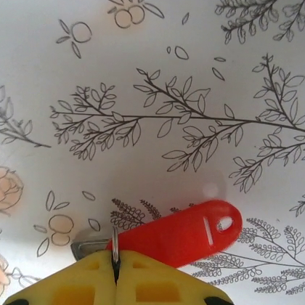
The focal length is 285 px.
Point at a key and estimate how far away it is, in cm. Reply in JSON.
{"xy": [178, 233], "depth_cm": 10.3}
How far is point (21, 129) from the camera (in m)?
0.09
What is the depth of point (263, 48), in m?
0.09
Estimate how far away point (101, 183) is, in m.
0.10
